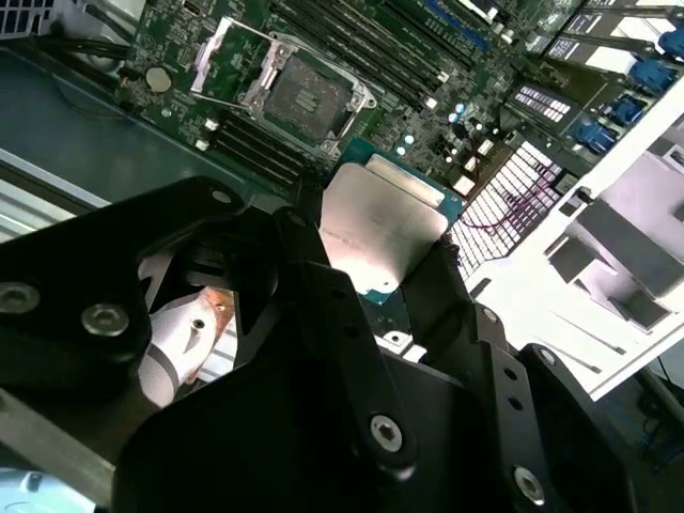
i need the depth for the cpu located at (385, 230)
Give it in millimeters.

146 millimeters

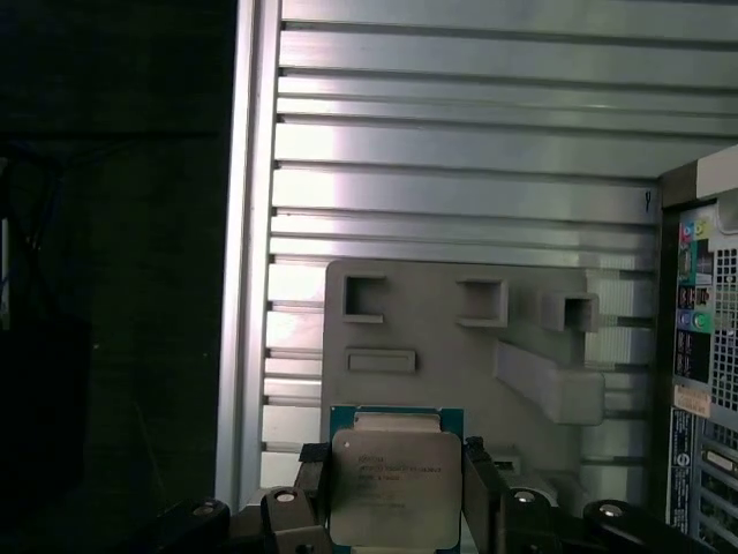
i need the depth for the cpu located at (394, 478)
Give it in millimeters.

148 millimeters

